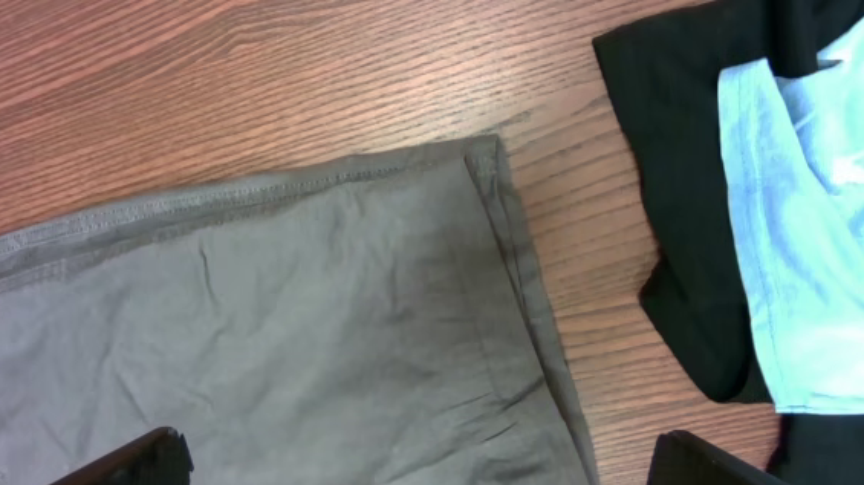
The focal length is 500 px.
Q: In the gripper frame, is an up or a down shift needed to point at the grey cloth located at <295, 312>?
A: down
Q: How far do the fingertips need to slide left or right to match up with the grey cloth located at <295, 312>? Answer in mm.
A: 81 millimetres left
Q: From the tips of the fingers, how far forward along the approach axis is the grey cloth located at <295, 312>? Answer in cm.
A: 20.8 centimetres
